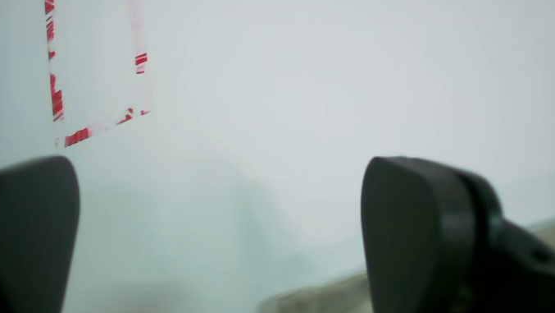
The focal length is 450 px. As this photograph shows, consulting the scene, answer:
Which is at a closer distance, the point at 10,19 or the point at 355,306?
the point at 355,306

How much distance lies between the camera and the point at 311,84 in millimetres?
242

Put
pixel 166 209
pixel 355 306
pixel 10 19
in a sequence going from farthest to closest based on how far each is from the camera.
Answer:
1. pixel 10 19
2. pixel 166 209
3. pixel 355 306

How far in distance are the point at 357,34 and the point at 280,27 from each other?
4.5cm

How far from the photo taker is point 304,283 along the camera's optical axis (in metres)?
0.207

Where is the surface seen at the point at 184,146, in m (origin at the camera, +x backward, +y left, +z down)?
(-0.261, 0.055, -0.006)

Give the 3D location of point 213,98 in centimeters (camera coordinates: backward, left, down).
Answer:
(-26.3, 3.8, -3.3)

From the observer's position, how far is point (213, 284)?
22.5 cm

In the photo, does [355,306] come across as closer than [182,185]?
Yes

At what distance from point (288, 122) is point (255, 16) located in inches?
2.87

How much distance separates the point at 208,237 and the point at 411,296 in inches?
6.60

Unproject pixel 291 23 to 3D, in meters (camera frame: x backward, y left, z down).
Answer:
(-0.259, -0.007, -0.072)

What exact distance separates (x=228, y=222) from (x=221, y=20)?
0.125 m

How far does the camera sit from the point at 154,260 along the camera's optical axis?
244mm

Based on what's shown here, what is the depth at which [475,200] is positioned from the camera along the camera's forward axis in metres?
0.078

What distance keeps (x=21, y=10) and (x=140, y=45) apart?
0.149 metres

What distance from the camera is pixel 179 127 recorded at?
26.7cm

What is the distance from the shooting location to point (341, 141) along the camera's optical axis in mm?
224

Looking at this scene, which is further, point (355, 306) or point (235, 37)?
point (235, 37)

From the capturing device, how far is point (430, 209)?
0.077 metres

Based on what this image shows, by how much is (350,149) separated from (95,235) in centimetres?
16.4

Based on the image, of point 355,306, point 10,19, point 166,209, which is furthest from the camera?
point 10,19

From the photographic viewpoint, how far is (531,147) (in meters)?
0.192
